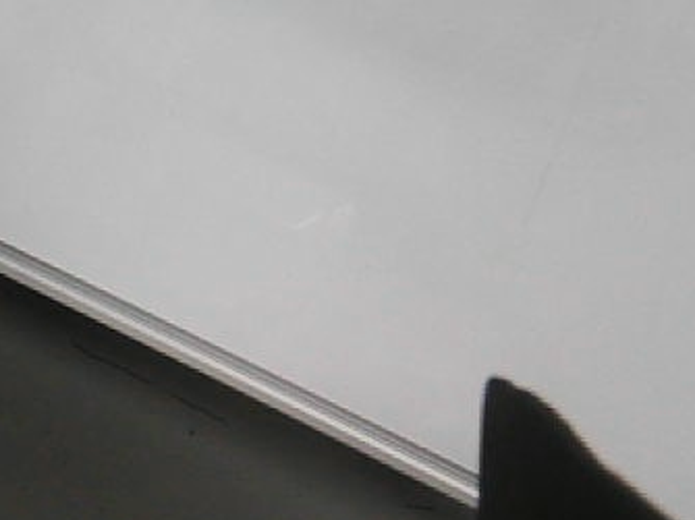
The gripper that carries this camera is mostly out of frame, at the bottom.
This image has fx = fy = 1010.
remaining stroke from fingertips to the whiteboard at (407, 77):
297 mm.
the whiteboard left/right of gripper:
Right.
